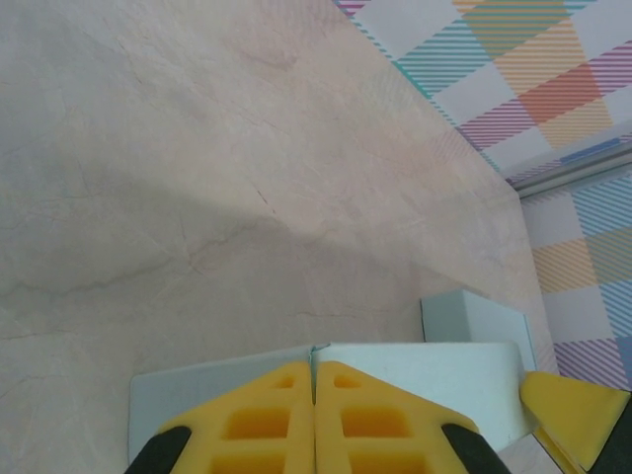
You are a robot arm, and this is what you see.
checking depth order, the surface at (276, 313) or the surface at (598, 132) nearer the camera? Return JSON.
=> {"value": "surface at (276, 313)"}
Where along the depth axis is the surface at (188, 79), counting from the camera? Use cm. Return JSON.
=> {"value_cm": 22.3}
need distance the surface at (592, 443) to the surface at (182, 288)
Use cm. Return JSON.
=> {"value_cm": 18.4}
